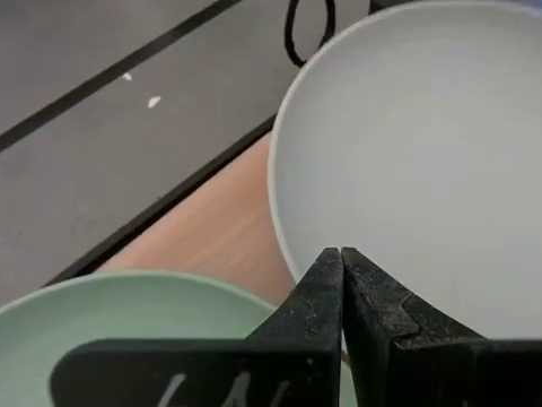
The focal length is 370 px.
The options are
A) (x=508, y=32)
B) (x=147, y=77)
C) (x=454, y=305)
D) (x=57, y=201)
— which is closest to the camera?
(x=454, y=305)

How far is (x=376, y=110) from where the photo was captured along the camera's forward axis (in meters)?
0.176

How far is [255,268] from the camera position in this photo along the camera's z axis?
163 millimetres

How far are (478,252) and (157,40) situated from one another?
1.342m

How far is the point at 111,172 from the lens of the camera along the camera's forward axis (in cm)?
109.7

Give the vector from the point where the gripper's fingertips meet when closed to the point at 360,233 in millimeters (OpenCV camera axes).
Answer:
(19, -7, 55)

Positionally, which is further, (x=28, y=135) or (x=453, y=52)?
(x=28, y=135)

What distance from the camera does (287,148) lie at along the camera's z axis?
153mm

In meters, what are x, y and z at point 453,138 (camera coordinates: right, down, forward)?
(0.092, -0.033, 0.176)

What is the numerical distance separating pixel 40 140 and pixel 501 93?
1.288m

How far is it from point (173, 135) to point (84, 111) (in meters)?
0.307

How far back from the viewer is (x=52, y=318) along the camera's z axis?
14.2 centimetres

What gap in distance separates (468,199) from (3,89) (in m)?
1.518

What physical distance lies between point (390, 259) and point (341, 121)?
68 mm

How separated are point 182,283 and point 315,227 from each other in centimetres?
5.7

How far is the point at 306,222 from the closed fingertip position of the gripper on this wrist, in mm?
47

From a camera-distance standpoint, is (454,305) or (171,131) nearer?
(454,305)

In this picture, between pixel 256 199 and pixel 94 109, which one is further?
pixel 94 109

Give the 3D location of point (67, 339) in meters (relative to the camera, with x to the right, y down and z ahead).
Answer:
(-0.077, 0.052, 0.146)

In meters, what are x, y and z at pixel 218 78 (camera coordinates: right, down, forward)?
(-0.165, -0.401, 1.202)

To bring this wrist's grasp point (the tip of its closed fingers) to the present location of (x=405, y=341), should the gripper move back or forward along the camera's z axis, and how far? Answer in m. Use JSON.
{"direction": "back", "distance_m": 0.053}

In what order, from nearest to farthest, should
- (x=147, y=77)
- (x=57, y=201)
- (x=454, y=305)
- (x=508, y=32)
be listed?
(x=454, y=305) → (x=508, y=32) → (x=57, y=201) → (x=147, y=77)

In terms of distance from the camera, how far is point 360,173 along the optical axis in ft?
0.560

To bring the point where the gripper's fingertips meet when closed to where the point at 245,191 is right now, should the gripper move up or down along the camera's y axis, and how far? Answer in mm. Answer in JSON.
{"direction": "up", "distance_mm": 26}

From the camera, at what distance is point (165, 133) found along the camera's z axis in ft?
3.707

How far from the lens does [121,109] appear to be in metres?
1.184

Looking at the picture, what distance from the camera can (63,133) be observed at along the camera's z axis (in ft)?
3.839
